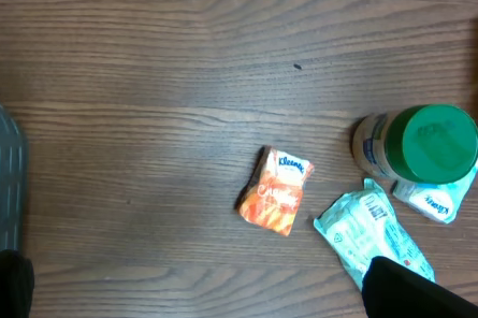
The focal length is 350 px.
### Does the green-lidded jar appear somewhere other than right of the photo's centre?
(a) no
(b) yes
a

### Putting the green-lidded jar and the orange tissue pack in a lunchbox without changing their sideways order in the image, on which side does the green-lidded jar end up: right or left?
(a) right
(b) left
a

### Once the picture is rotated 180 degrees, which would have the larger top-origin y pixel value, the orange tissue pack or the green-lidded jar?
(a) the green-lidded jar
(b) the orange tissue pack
a

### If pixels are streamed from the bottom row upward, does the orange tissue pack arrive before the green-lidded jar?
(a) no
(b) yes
b

